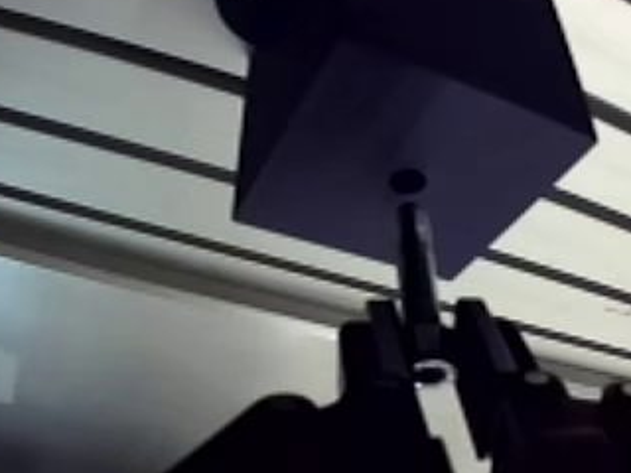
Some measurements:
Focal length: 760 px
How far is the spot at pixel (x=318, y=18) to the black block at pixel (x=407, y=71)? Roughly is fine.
3 centimeters.

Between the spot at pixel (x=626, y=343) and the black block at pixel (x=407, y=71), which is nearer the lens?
The black block at pixel (x=407, y=71).

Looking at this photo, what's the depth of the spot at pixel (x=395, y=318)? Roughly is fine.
17 centimeters.

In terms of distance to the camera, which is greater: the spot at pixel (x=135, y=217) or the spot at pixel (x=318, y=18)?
The spot at pixel (x=135, y=217).

